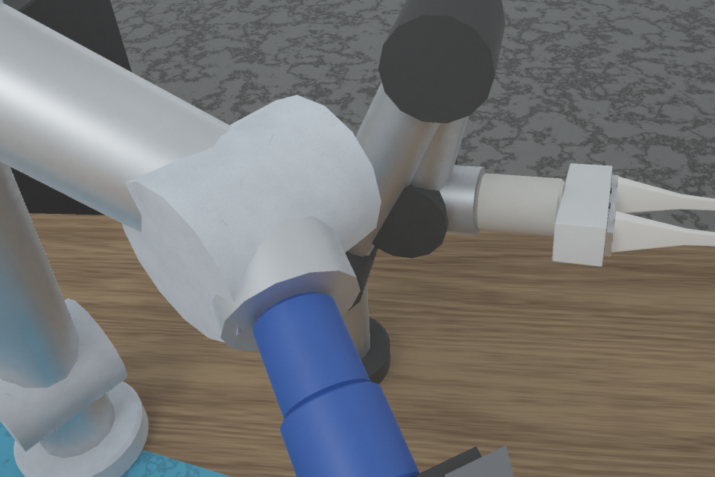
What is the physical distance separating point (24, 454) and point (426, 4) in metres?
0.615

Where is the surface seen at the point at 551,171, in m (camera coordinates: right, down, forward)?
(0.813, -0.279, 2.681)

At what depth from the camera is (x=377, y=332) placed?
0.794 m

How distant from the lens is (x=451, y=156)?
57.0 centimetres

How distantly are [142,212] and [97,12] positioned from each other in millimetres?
1612

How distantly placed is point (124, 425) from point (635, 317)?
64.4 centimetres

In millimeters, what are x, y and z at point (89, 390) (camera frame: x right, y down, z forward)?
(-267, 151, 635)

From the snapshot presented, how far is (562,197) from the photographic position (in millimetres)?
572

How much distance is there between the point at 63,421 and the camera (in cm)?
63.2

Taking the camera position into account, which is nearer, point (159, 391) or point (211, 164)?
point (211, 164)

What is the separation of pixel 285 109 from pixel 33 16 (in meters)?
1.349

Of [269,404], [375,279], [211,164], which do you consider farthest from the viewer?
[375,279]

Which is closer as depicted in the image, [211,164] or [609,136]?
[211,164]

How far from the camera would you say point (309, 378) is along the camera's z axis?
1.015 ft

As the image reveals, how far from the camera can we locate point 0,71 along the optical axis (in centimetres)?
32.9

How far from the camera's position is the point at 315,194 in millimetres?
351

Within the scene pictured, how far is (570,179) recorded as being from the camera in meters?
0.607

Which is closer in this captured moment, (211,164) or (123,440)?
(211,164)

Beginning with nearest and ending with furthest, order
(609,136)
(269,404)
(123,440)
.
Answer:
(123,440) < (269,404) < (609,136)

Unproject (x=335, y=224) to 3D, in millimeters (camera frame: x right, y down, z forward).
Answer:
(-12, -8, 364)

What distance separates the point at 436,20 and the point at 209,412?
52.7 cm

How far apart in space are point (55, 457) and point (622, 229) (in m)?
0.614

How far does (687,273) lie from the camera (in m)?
0.891
